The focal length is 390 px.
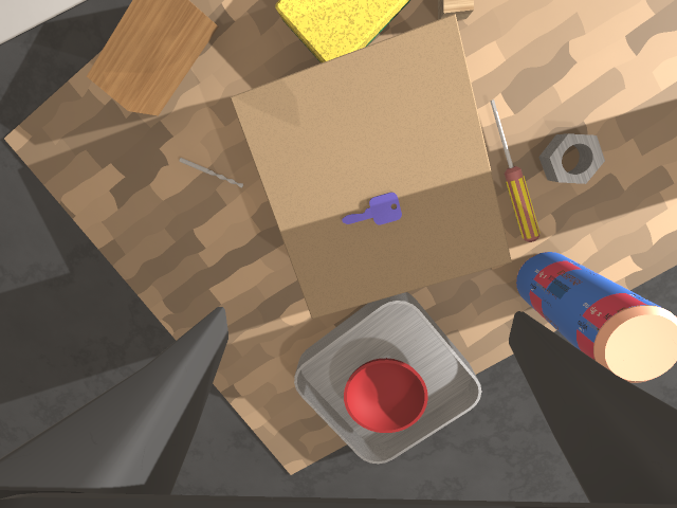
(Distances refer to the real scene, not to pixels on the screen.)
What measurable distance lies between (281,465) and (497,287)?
30.5cm

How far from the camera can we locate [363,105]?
0.25 meters

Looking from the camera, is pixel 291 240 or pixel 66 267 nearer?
pixel 291 240

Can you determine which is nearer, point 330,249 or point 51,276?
point 330,249

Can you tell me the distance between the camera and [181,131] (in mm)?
350

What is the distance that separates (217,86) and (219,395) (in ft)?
1.01

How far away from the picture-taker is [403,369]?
390 millimetres

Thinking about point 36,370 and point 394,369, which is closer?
point 394,369

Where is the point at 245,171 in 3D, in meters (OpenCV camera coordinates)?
(-0.084, -0.074, 0.356)

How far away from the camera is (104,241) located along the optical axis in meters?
0.38

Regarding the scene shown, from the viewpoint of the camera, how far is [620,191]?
0.34 meters

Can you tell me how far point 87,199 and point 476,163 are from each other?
345 mm

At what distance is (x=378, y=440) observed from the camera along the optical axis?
421 mm

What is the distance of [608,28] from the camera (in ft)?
1.03

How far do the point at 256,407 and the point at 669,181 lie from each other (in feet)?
1.46

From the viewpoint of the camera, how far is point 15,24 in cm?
110.9

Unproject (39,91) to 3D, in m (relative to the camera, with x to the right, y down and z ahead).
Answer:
(-0.265, -0.144, 0.349)

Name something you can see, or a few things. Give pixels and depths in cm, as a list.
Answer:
- nut [585, 161]: 33.0 cm
- box [370, 150]: 25.9 cm
- can [600, 316]: 24.7 cm
- bowl [385, 396]: 40.2 cm
- tray [387, 341]: 39.0 cm
- key [378, 211]: 26.6 cm
